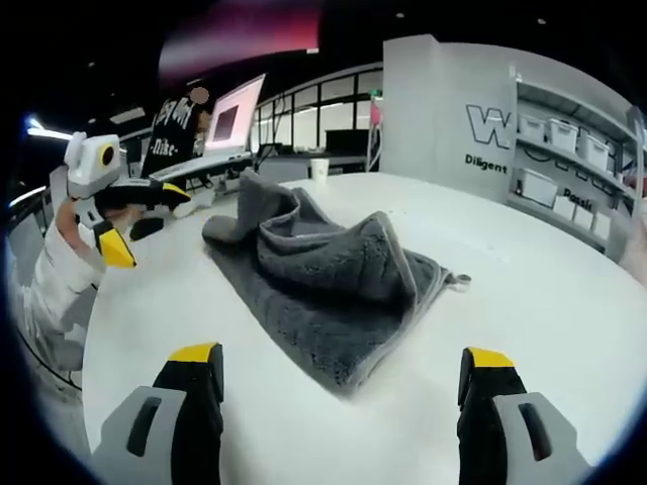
1. Would point x=262, y=403 be more than 0.3 m from the camera in this shot?
no
2. Camera-to-point x=256, y=284 range in m? Tell me briefly.
The z-distance from the camera to point x=256, y=284 is 0.23 m.
3. Estimate the depth separation of point x=448, y=260 relative to point x=334, y=428. Measure in m. Tell me briefly.
Relative to the camera, point x=448, y=260 is deeper than point x=334, y=428 by 0.21 m.
4. What's nearer the camera in this picture, point x=460, y=264 or point x=184, y=377? Tell me briefly.
Point x=460, y=264 and point x=184, y=377 differ in depth, and the closer of them is point x=184, y=377.
5. From where this photo was taken, how far away is point x=337, y=416 in m? Tell me briefly.
Seen from the camera, point x=337, y=416 lies at a depth of 0.11 m.
6. What distance separates point x=448, y=260 from point x=256, y=284 in m? Tell me briefly.
A string stretched from point x=448, y=260 to point x=256, y=284 would measure 0.29 m.
